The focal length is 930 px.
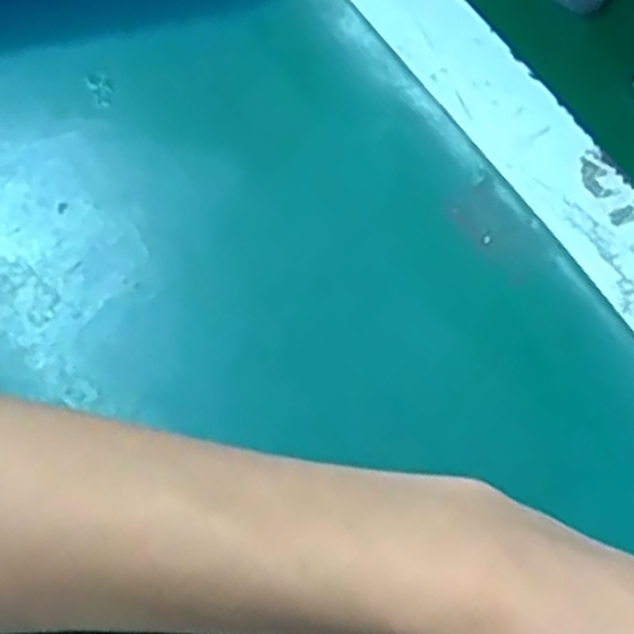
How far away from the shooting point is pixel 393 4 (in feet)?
1.33

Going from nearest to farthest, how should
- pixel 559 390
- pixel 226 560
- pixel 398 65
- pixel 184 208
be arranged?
pixel 226 560 → pixel 559 390 → pixel 184 208 → pixel 398 65

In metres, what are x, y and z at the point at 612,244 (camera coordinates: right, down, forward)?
(0.110, -0.027, 0.340)

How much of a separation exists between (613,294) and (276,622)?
0.548 ft

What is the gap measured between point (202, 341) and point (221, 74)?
12.5 centimetres

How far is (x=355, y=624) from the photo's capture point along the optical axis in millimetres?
231

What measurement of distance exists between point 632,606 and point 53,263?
0.22m

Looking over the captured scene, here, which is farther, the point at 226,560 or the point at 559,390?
the point at 559,390

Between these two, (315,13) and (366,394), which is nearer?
(366,394)

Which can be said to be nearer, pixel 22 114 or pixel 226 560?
pixel 226 560

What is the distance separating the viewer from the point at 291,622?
23.8 centimetres

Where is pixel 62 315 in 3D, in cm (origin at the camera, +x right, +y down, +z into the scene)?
(-8.6, -0.1, 32.6)

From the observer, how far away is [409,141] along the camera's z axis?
35.8cm

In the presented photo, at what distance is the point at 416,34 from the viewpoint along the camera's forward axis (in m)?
0.39

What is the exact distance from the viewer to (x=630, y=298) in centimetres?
32.7

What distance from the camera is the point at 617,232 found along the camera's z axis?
343mm

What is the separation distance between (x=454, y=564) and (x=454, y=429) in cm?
7.8

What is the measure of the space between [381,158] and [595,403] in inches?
4.81

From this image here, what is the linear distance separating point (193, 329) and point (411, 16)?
177mm

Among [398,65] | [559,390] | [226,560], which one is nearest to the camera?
[226,560]

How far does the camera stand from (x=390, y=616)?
0.23 metres

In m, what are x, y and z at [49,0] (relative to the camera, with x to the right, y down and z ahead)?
(-0.114, -0.135, 0.401)

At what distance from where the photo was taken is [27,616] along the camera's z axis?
248 mm
